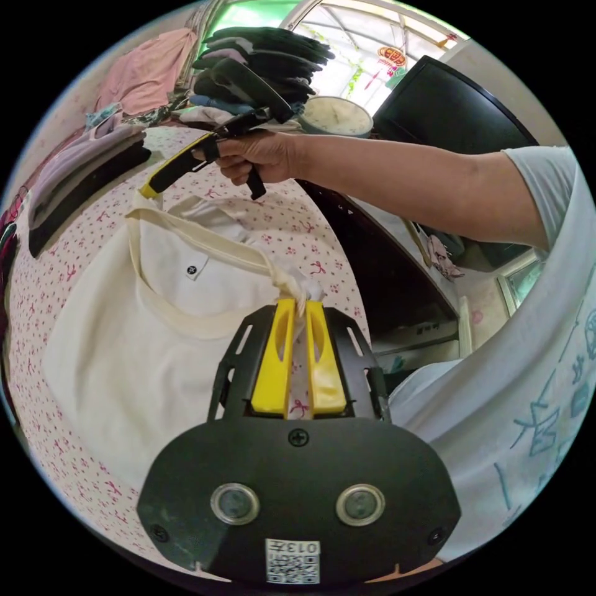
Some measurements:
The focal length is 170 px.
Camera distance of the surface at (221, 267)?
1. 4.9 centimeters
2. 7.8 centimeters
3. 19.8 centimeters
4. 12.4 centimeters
3
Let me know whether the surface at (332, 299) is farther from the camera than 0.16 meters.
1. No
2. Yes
2
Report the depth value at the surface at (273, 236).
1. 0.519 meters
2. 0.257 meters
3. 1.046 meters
2
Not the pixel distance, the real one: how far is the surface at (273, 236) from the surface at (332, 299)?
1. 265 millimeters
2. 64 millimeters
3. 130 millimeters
3
